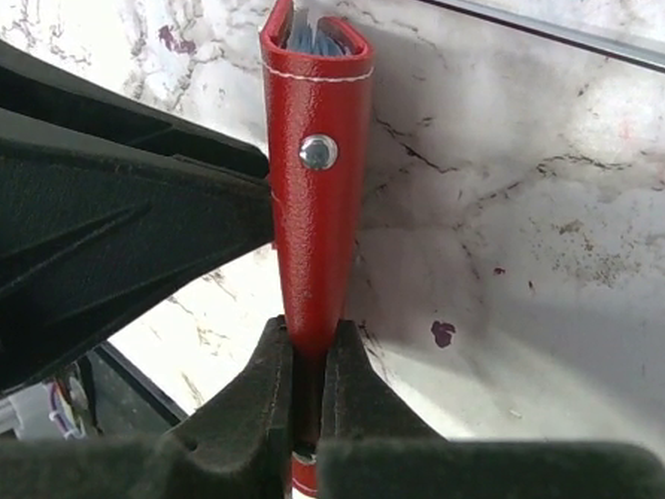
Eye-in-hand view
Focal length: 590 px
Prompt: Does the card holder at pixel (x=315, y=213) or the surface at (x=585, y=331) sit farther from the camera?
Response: the surface at (x=585, y=331)

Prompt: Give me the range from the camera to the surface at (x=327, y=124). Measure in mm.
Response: 99 mm

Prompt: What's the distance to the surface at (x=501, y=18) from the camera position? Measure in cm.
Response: 12.2 cm

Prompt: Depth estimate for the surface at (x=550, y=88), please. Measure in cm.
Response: 12.2 cm

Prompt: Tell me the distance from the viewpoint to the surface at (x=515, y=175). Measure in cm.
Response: 13.5 cm

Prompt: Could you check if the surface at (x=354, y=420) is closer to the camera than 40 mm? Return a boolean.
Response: false

